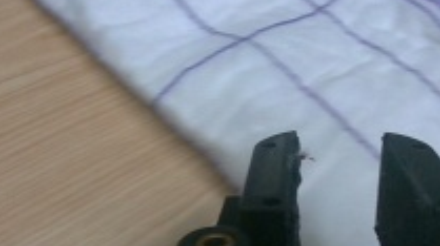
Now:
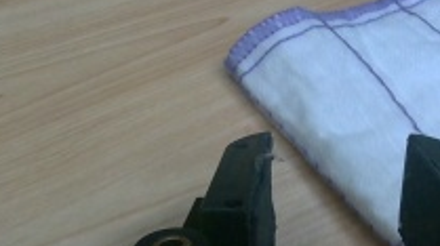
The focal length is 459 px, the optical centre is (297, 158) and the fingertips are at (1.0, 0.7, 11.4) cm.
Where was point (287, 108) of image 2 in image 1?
[69, 8]
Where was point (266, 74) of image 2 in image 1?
out of view
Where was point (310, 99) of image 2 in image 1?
out of view
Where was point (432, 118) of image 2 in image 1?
[210, 7]
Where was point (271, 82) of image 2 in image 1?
out of view
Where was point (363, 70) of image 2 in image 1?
out of view
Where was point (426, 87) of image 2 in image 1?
out of view
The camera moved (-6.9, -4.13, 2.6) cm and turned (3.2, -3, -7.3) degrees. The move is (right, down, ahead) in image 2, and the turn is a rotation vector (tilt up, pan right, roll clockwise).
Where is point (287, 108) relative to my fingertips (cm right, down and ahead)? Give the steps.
Match in image 1: (69, 8)
Lens distortion: small
With the camera's turn undone = (69, 8) rotated by (-3.2, 3, 7.3) degrees = (120, 14)
Disparity in x = 120 - 287 = -167 px
Pixels from centre = 120 - 297 = -177 px
Depth = (focal length * move right - pixels from centre * move ahead) / disparity = (459 * (-6.9) - (-177) * 2.6) / (-167) = (-3167.1 - (-460.2)) / (-167) = -2706.9 / (-167) = 16.2 cm
Right of the camera = (x - centre x) * depth / focal length = (287 - 297) * 16.2 / 459 = -0.4 cm
Down from the camera = (y - centre y) * depth / focal length = (108 - 158) * 16.2 / 459 = -1.8 cm
From the fingertips = (right, down, depth) - fingertips = (-0.4, -1.8, 16.2) - (1.0, 0.7, 11.4) = (-1.4, -2.5, 4.8) cm
Is that point where the fingertips would close? no
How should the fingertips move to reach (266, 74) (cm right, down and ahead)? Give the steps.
Match in image 1: out of view, so can't triangulate
Depth by eye: about 16.7 cm
Right of the camera = (x - centre x) * depth / focal length = (266 - 297) * 16.7 / 459 = -1.1 cm
Down from the camera = (y - centre y) * depth / focal length = (74 - 158) * 16.7 / 459 = -3.1 cm
From the fingertips = (right, down, depth) - fingertips = (-1.1, -3.1, 16.7) - (1.0, 0.7, 11.4) = (-2.1, -3.8, 5.3) cm
Is that point where the fingertips would close? no
